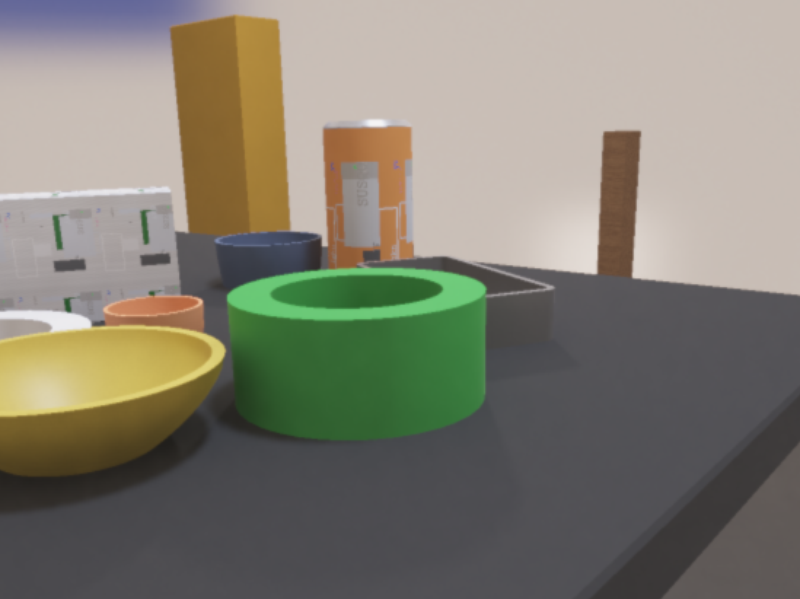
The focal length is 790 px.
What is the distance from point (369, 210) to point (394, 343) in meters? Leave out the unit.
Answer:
0.29
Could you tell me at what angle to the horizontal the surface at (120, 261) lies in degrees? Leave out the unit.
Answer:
90
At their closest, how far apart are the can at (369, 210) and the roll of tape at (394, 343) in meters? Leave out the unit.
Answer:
0.18
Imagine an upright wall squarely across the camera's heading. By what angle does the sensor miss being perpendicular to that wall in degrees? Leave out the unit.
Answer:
78
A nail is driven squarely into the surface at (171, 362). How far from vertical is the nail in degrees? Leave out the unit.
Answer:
55
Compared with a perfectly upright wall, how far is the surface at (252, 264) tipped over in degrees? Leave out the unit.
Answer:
5
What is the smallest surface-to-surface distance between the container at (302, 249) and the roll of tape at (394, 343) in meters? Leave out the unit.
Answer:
0.20
